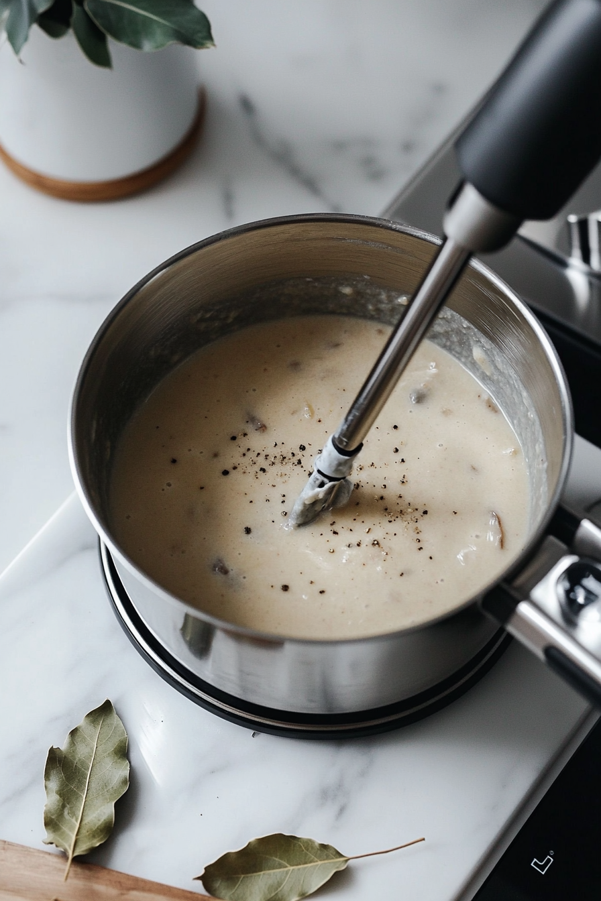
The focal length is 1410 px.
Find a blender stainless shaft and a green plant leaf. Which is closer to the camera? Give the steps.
Blender stainless shaft: at (402, 347), depth ≈ 52.0 cm
Green plant leaf: at (86, 782), depth ≈ 60.8 cm
Depths: 52.0 < 60.8
Closer to the camera: blender stainless shaft
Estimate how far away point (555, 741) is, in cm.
62.4
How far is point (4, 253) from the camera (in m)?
0.765
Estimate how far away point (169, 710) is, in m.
0.629
